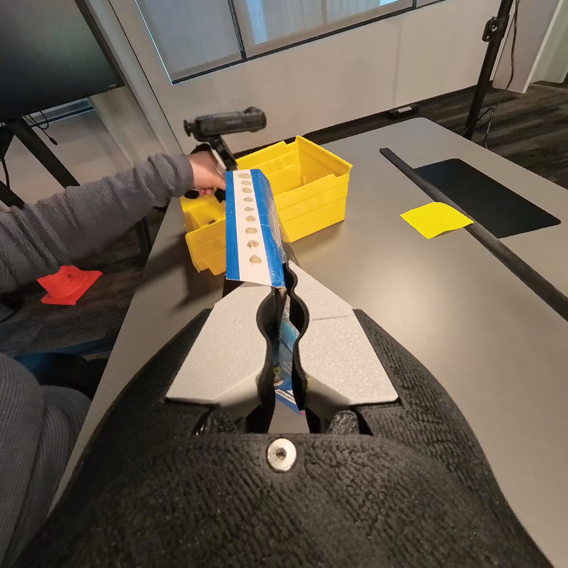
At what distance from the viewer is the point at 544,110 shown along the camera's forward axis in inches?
79.14

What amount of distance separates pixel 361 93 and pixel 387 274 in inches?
115.94

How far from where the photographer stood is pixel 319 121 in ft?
8.55

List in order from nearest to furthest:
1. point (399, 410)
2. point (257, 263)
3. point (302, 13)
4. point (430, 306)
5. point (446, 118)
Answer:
point (399, 410) < point (257, 263) < point (430, 306) < point (302, 13) < point (446, 118)

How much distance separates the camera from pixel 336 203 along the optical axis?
42.7 cm

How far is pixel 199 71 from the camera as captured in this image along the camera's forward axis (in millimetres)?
2240

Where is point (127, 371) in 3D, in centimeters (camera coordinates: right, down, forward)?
(-22.1, 12.3, 34.4)

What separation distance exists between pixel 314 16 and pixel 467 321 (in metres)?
2.98

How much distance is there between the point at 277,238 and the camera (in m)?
0.15

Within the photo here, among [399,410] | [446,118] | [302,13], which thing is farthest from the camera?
[446,118]

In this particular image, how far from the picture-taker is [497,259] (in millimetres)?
334

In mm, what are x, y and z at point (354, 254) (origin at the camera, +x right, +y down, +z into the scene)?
(115, -48, 399)

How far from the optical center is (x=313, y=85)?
2.39m

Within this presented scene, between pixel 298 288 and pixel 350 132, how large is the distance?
3.00 m

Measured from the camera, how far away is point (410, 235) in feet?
1.31

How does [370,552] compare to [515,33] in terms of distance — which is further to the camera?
[515,33]

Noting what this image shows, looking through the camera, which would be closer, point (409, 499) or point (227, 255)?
point (409, 499)

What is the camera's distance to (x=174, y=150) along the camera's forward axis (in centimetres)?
244.5

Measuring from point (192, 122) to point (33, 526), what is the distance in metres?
0.53

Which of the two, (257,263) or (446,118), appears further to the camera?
(446,118)

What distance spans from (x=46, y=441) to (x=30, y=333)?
1828 millimetres

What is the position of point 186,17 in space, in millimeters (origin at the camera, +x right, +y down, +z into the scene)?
(-799, -2182, 2011)

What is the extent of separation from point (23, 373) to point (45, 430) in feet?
0.25
